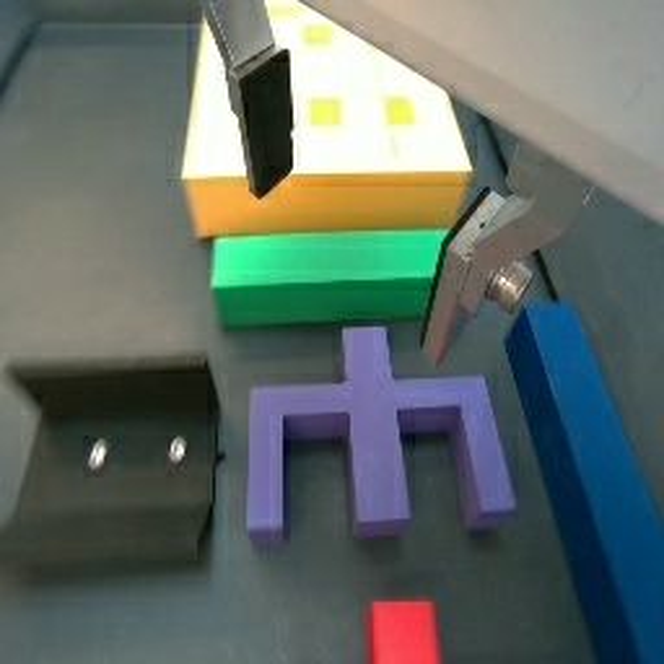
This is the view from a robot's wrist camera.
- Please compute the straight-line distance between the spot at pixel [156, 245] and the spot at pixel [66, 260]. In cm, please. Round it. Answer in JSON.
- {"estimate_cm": 7}
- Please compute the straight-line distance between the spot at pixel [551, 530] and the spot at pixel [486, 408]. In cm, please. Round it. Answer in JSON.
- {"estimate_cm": 7}
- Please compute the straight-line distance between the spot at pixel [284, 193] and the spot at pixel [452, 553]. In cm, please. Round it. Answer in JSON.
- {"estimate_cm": 23}
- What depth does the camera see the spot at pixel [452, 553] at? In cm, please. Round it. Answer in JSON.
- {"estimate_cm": 25}
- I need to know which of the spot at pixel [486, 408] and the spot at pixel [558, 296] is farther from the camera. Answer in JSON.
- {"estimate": "spot at pixel [558, 296]"}
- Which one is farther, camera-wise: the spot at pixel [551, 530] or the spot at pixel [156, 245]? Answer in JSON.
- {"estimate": "spot at pixel [156, 245]"}
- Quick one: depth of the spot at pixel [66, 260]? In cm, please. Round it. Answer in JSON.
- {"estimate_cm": 34}
